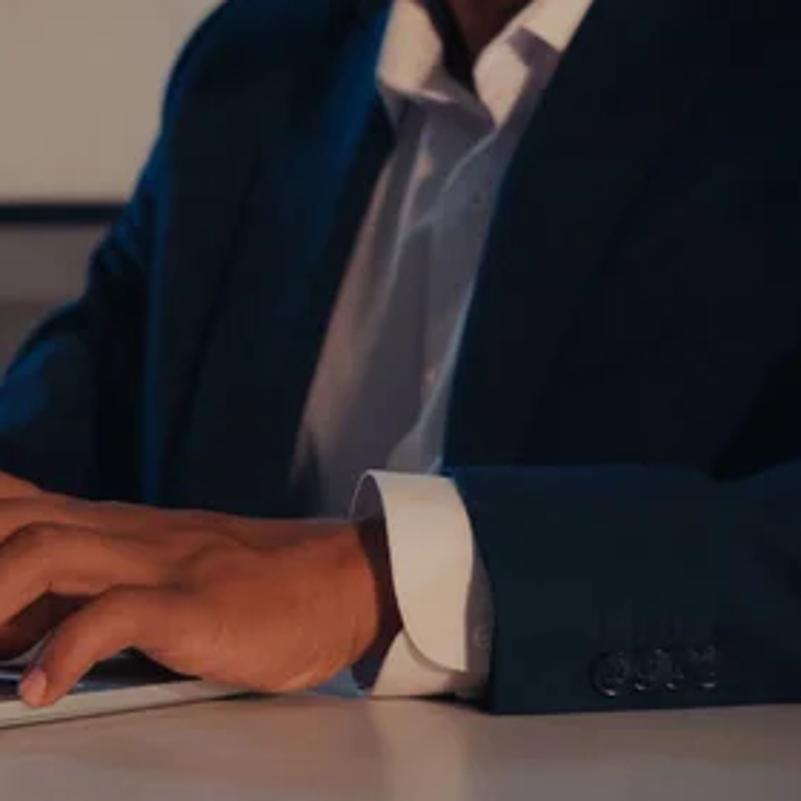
From the lens, the white shirt cuff is about 1.37 meters away.
Depth-wise, of the spot at 636,596 and the spot at 762,144, the nearer is the spot at 636,596.
By my estimate, the spot at 227,404 is 1.92 meters from the camera.
